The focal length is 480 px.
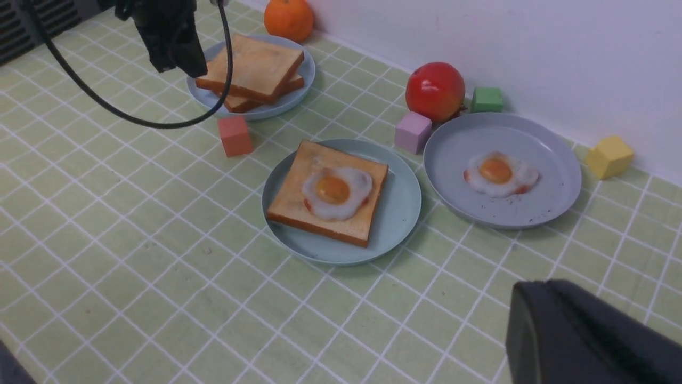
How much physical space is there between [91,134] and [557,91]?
61.8 centimetres

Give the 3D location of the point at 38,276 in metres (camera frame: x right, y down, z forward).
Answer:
(-0.339, 0.081, 0.524)

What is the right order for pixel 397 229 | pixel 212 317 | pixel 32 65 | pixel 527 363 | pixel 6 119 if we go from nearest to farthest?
pixel 527 363 < pixel 212 317 < pixel 397 229 < pixel 6 119 < pixel 32 65

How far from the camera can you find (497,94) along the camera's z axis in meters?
0.648

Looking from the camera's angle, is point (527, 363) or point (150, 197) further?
point (150, 197)

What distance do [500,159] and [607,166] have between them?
4.78 inches

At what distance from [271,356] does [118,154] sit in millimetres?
355

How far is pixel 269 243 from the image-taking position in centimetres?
54.6

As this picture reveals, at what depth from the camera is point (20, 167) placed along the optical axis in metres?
0.626

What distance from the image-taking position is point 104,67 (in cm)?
75.8

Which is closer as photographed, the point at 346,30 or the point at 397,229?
the point at 397,229

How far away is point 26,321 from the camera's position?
1.610ft

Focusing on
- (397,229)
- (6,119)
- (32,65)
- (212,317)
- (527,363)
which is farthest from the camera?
(32,65)

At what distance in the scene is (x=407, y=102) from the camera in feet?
2.130

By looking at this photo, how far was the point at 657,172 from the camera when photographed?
59.8 cm

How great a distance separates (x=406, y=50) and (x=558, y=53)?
0.733 ft

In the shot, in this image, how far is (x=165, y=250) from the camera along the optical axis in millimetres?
541

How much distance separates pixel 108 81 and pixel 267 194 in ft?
1.174

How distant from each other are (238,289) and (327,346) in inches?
4.52

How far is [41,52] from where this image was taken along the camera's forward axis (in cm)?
78.8

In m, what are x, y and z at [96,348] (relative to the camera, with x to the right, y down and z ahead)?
(-0.248, 0.144, 0.472)

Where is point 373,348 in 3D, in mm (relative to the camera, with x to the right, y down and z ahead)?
(21, 143, 467)

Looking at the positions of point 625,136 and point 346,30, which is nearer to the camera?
point 625,136
